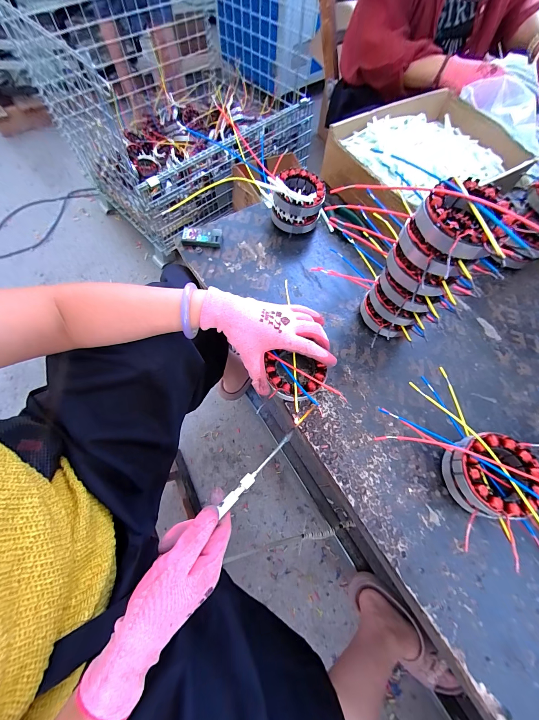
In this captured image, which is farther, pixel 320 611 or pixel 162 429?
pixel 320 611

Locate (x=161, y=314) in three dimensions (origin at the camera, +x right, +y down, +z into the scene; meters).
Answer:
(-0.131, -0.054, 0.327)

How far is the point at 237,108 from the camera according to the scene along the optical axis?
1238 mm

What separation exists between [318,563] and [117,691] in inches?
27.11

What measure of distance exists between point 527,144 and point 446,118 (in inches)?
6.32

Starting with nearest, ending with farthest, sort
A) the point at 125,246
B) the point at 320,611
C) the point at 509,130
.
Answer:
1. the point at 509,130
2. the point at 320,611
3. the point at 125,246

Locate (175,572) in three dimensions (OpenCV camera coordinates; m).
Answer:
(-0.082, 0.185, 0.236)

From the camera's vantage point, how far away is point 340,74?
829 millimetres

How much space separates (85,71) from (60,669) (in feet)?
4.299

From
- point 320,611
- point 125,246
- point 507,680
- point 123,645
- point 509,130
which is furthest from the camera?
point 125,246

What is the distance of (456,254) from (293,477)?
0.758 m

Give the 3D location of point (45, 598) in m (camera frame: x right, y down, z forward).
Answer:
(-0.209, 0.222, 0.253)

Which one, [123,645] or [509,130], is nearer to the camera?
[123,645]

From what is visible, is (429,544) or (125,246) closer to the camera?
(429,544)

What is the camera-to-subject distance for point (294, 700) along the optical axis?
1.212ft

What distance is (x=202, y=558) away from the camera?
256 millimetres

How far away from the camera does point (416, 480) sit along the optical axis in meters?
0.347

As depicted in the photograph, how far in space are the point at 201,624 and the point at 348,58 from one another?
132.8 centimetres

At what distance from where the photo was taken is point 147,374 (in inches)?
14.51

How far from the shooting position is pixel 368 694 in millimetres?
401

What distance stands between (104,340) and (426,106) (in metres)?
0.733

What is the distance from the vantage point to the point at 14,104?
1466 millimetres

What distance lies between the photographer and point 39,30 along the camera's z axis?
777mm
